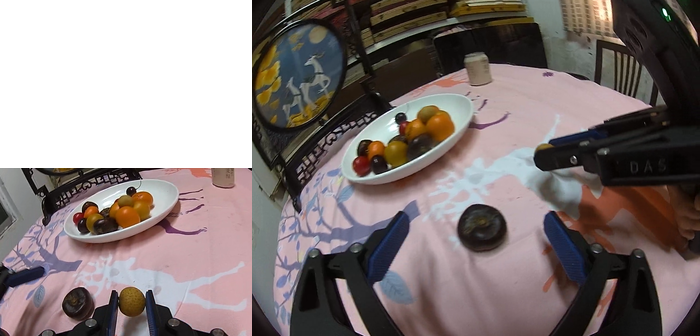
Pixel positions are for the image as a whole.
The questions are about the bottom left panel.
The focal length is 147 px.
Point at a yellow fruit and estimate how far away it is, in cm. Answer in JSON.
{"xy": [132, 301], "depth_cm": 11.2}
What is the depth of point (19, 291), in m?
0.237
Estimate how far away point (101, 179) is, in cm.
46.4
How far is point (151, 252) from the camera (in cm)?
20.8
